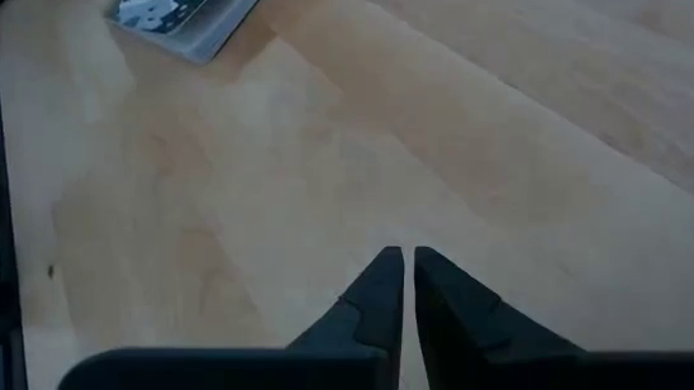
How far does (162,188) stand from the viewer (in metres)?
0.219

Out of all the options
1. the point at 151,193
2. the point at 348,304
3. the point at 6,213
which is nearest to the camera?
the point at 348,304

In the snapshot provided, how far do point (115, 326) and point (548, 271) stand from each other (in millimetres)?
185

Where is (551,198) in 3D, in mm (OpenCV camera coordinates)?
(65, 1, 127)

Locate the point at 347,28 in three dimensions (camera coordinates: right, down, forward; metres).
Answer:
(0.000, -0.083, 0.205)

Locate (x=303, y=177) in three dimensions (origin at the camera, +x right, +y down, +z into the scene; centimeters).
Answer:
(-1.8, -0.7, 17.8)

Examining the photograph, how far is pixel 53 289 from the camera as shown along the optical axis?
22.6cm

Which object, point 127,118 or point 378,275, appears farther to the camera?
point 127,118

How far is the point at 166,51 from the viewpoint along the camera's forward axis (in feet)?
0.914

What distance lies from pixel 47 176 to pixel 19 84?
0.153m

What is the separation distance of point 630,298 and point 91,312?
225mm

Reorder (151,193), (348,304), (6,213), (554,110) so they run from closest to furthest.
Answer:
(348,304) → (554,110) → (151,193) → (6,213)

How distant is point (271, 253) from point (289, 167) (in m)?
0.039

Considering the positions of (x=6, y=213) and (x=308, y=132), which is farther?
(x=6, y=213)

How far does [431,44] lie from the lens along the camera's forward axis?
0.577 feet

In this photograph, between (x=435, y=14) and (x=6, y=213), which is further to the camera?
(x=6, y=213)

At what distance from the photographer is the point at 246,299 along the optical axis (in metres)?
0.165

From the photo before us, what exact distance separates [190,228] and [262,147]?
0.051 m

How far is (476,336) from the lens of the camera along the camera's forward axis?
0.060 meters

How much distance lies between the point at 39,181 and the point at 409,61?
0.259 m

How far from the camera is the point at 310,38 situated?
0.215 m

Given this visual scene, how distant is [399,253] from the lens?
0.099 meters

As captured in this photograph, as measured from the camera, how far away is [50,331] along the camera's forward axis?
0.213m
